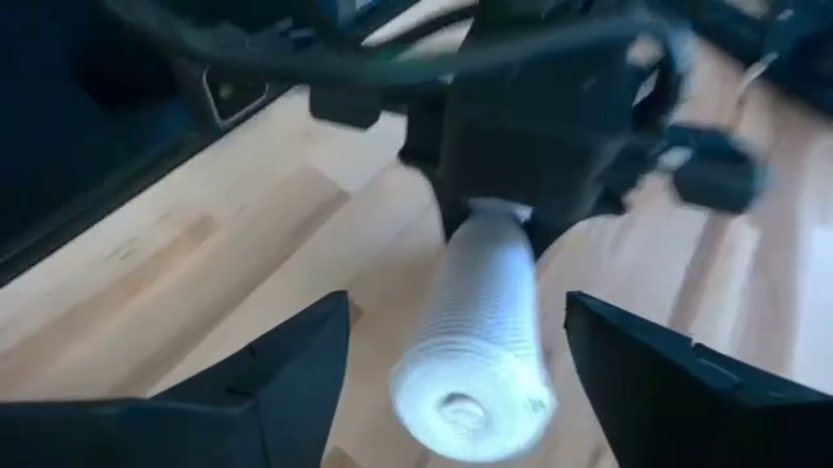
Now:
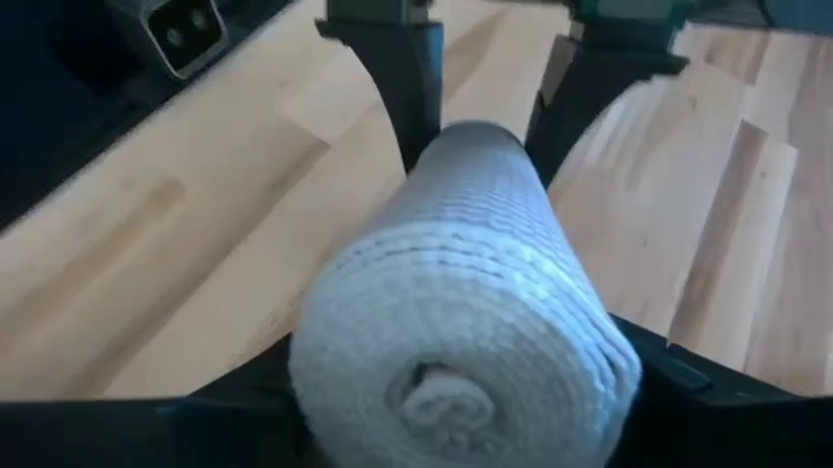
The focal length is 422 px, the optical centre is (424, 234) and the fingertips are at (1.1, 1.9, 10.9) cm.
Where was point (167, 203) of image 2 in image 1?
[204, 234]
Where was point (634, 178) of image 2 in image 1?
[617, 246]
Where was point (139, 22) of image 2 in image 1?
[201, 80]
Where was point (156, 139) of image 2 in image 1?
[195, 178]
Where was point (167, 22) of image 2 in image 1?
[220, 78]
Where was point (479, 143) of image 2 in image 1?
[496, 242]
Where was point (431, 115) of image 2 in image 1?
[463, 197]
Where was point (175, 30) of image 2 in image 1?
[226, 85]
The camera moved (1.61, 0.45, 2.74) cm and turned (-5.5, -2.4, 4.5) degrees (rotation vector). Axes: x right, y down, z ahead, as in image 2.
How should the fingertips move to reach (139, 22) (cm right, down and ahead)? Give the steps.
Same point in image 1: (201, 80)
Lens distortion: small
Without the rotation = (201, 80) rotated by (5.5, 2.4, -4.5) degrees = (202, 54)
Parallax in x = 202 - 139 = 63 px
Pixels from centre = 202 - 424 = -222 px
Depth = (focal length · move right - pixels from centre · move ahead) / parallax = (422 · 1.61 - (-222) · 2.74) / 63 = (679.42 - (-608.28)) / 63 = 1287.7 / 63 = 20.4 cm
Right of the camera ≈ -13.9 cm
Down from the camera ≈ -10.4 cm
From the fingertips = (right, down, depth) - fingertips = (-13.9, -10.4, 20.4) - (1.1, 1.9, 10.9) = (-15.0, -12.3, 9.5) cm
Between the fingers? no
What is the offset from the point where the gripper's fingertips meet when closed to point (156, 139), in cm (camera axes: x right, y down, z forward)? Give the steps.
Same point in image 1: (195, 178)
Lens distortion: small
Without the rotation = (195, 178) rotated by (5.5, 2.4, -4.5) degrees = (209, 155)
Parallax in x = 209 - 156 = 53 px
Pixels from centre = 209 - 424 = -215 px
Depth = (focal length · move right - pixels from centre · move ahead) / parallax = (422 · 1.61 - (-215) · 2.74) / 53 = (679.42 - (-589.1)) / 53 = 1268.52 / 53 = 23.9 cm
Right of the camera ≈ -15.3 cm
Down from the camera ≈ -5.5 cm
From the fingertips = (right, down, depth) - fingertips = (-15.3, -5.5, 23.9) - (1.1, 1.9, 10.9) = (-16.4, -7.4, 13.0) cm
Between the fingers? no
